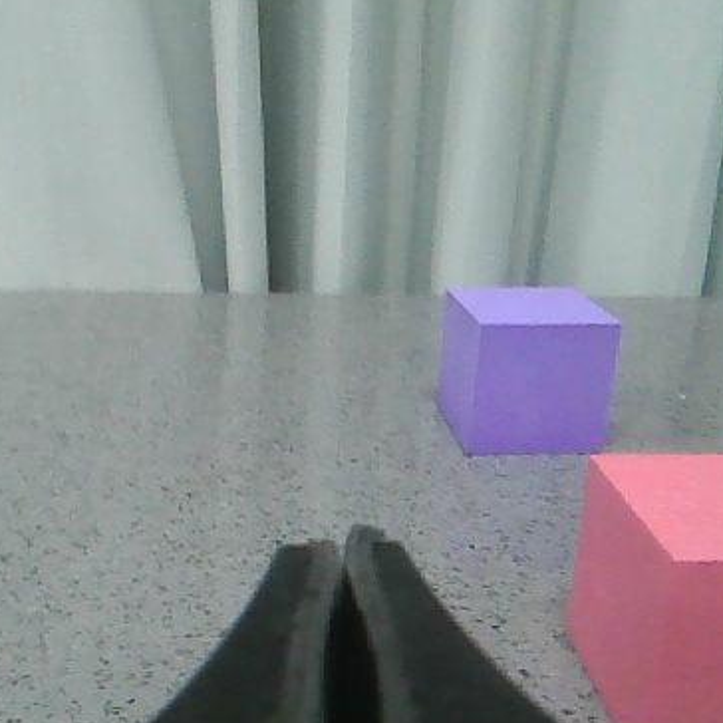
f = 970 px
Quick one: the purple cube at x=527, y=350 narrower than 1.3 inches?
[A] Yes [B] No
B
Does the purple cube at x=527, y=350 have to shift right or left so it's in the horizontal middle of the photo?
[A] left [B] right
A
